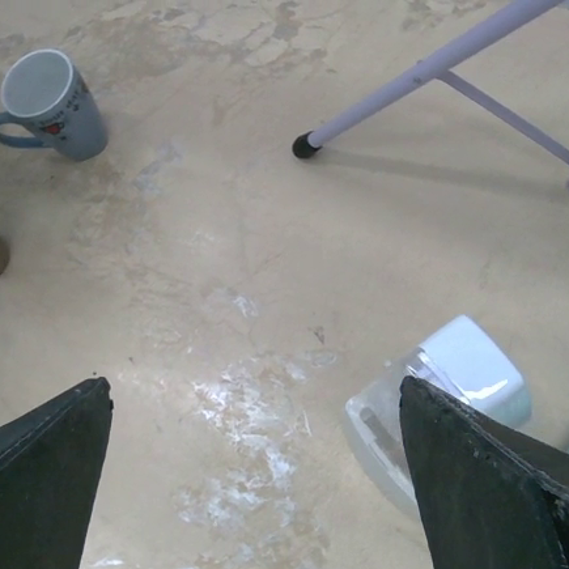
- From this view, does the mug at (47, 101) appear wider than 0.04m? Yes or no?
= Yes.
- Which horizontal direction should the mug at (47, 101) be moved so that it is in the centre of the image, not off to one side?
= right
